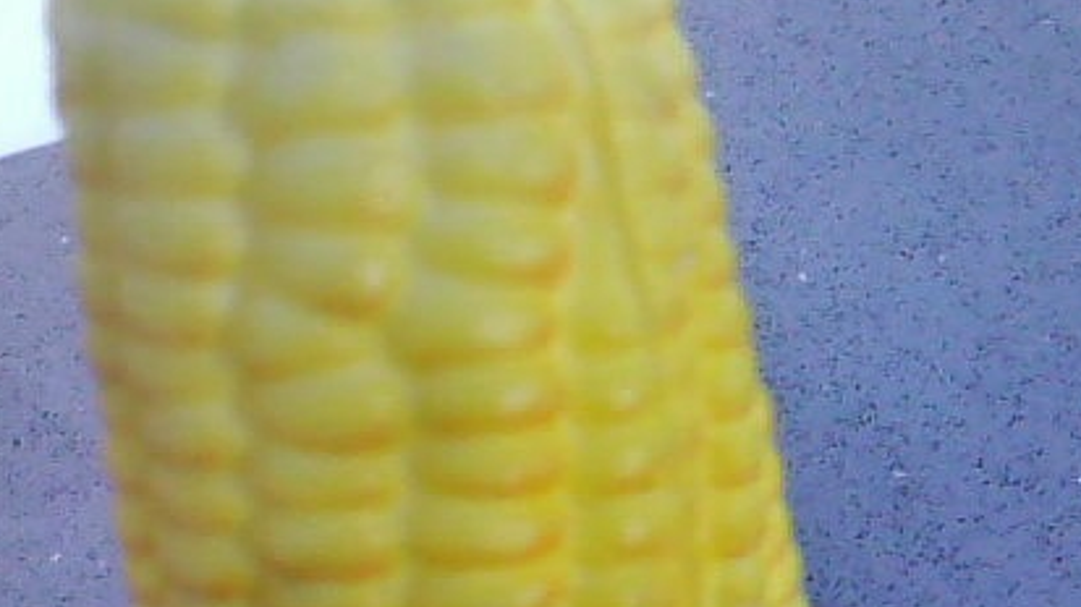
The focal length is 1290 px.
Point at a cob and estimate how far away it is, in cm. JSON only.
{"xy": [459, 542], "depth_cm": 7.8}
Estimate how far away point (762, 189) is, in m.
0.475
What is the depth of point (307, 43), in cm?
7.1
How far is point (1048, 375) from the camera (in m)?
0.431
